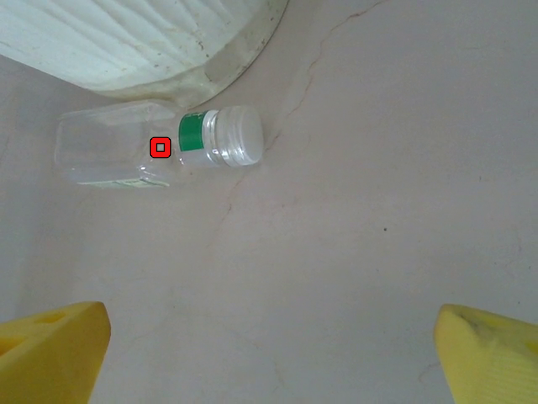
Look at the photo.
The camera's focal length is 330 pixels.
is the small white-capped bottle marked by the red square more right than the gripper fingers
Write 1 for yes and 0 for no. 0
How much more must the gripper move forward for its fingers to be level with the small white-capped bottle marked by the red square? Approx. 15.0 centimeters.
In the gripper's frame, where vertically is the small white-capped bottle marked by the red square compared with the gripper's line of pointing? Up 0.4 centimeters.
